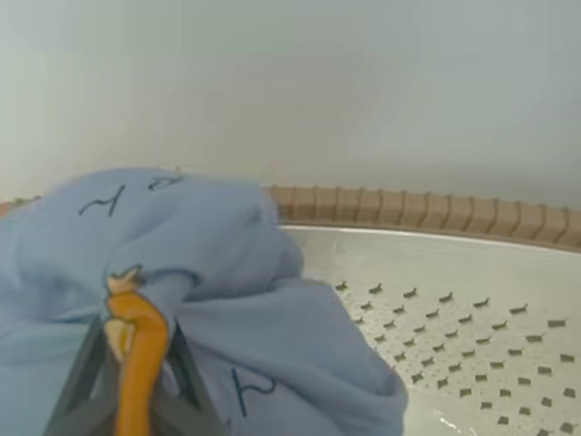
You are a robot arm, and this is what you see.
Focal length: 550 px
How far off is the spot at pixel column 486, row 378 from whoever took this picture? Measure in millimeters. 248
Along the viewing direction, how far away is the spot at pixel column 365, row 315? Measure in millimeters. 230
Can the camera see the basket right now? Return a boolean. true
